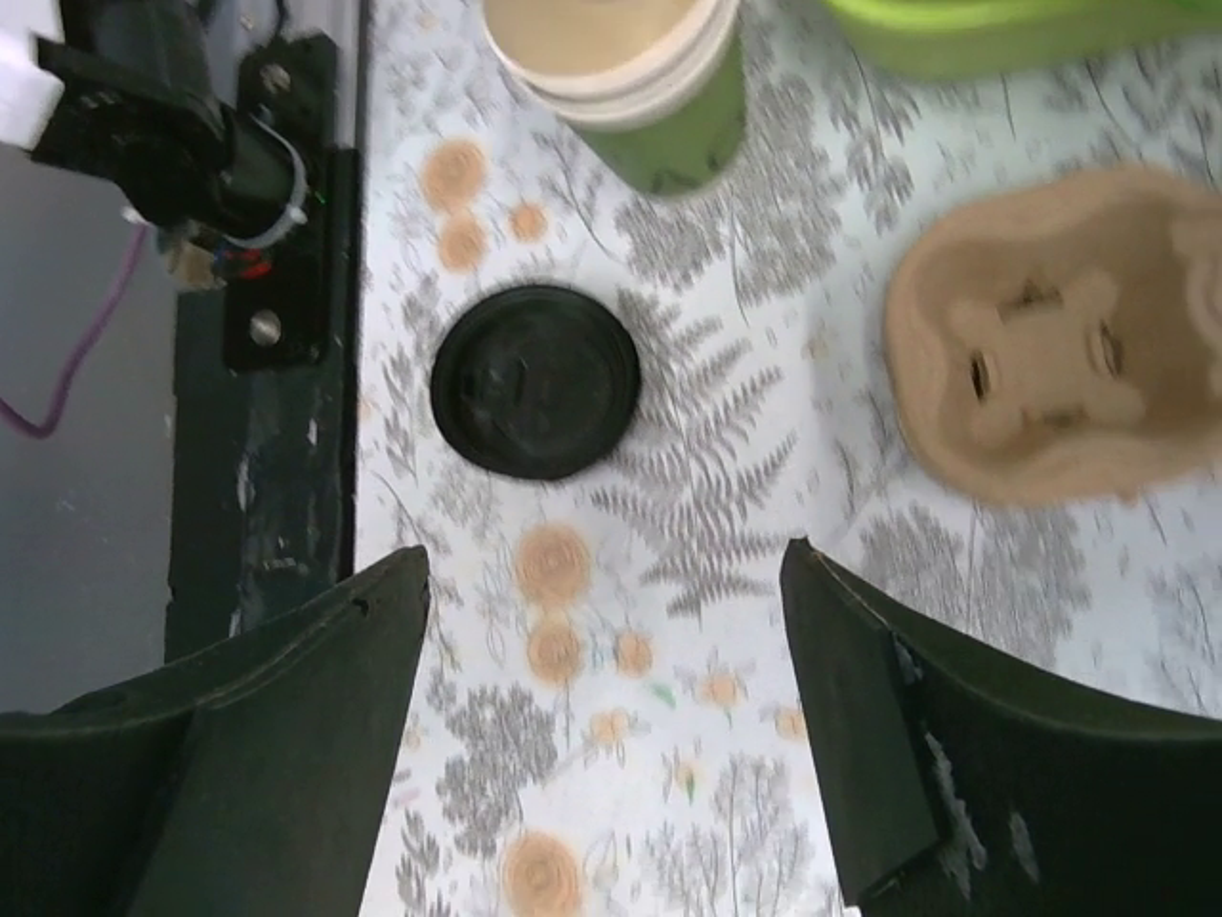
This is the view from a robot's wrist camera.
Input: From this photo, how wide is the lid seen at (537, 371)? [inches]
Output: Maybe 3.7in.
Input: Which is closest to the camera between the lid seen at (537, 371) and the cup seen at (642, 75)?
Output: The cup, I think.
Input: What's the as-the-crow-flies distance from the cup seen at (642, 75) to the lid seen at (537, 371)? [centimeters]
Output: That's roughly 14.3cm.
